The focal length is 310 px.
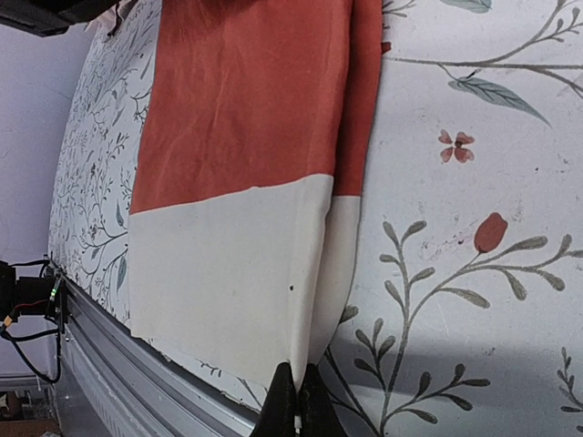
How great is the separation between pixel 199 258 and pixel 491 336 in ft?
0.397

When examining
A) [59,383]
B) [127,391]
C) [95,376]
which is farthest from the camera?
[59,383]

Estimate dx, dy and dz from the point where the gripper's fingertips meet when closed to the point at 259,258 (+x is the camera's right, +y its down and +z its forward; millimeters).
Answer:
(-14, -37, 21)

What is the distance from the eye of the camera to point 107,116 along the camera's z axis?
0.290 m

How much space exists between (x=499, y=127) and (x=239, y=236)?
100 millimetres

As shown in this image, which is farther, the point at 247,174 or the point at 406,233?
the point at 247,174

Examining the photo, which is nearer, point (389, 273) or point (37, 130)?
point (389, 273)

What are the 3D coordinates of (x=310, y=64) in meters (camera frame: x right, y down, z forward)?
(0.006, -0.057, 0.107)

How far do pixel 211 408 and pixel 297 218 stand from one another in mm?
103

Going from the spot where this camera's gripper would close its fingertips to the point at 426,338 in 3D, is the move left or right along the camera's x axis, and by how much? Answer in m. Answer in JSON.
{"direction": "right", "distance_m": 0.035}

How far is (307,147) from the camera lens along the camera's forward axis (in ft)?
0.340

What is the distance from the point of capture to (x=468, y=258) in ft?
0.236

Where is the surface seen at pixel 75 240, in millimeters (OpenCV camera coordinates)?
(-271, 30, 321)

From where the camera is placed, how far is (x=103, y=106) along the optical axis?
0.309 metres

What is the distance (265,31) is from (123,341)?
0.740 feet

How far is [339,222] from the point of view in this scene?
3.75 inches

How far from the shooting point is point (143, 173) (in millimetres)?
185

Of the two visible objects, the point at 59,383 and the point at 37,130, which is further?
the point at 37,130

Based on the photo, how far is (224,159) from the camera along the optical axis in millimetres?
132

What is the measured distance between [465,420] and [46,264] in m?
0.643

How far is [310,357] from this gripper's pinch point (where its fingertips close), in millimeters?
8

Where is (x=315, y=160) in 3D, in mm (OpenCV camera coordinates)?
(7, -17, 95)

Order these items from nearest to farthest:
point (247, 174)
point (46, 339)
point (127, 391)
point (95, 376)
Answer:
point (247, 174) < point (127, 391) < point (95, 376) < point (46, 339)

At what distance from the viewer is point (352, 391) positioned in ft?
0.285

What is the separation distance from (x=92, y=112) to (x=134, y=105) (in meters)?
0.188

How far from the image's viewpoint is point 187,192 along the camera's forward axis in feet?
0.491

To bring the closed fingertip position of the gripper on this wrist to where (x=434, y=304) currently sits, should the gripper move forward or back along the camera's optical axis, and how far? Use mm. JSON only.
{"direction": "back", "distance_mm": 17}
